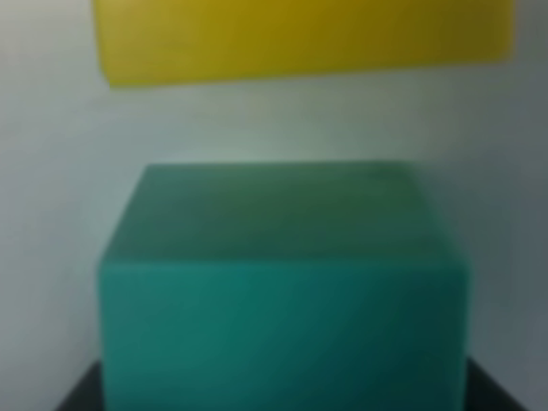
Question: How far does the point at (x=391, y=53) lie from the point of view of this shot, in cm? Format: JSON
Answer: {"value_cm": 11.7}

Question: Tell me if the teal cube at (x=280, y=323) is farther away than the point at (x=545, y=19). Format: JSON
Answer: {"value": false}

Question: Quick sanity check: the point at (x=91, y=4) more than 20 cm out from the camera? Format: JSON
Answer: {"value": false}

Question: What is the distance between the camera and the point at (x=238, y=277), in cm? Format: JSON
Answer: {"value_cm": 9.5}

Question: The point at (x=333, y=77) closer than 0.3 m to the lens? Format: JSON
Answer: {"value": true}

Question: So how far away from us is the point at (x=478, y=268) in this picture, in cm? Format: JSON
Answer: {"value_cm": 13.2}

